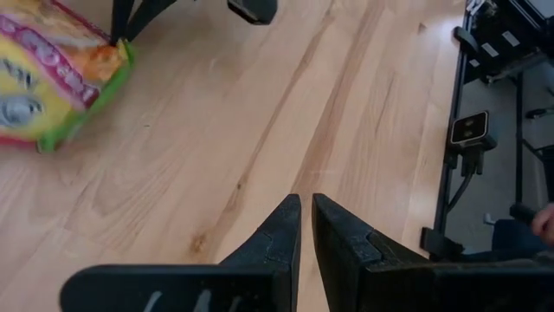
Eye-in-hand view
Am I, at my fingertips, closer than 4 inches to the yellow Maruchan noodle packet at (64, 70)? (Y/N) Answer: N
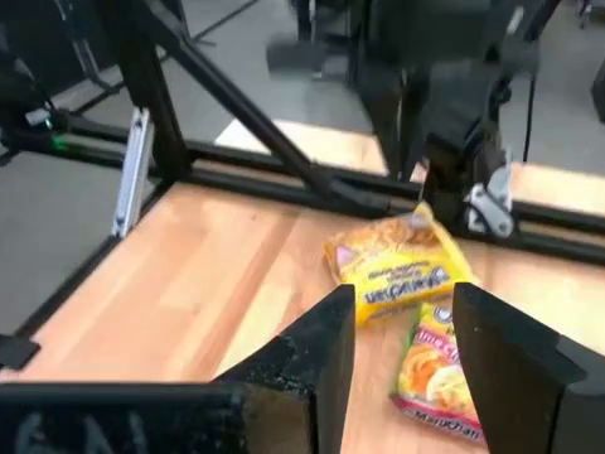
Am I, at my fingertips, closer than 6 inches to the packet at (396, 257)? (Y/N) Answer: N
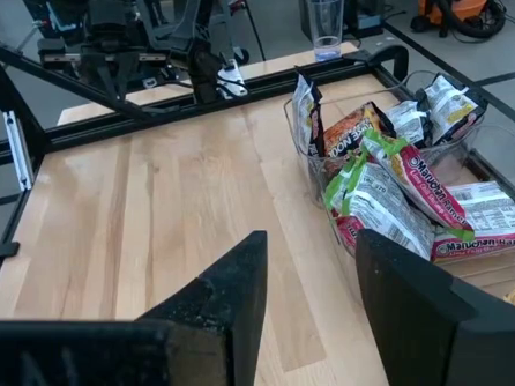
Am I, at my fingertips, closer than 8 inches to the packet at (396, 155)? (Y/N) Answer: N
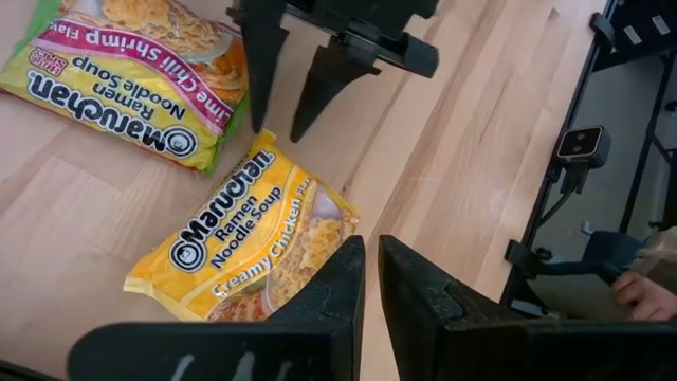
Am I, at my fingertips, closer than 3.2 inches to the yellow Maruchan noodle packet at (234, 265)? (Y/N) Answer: N
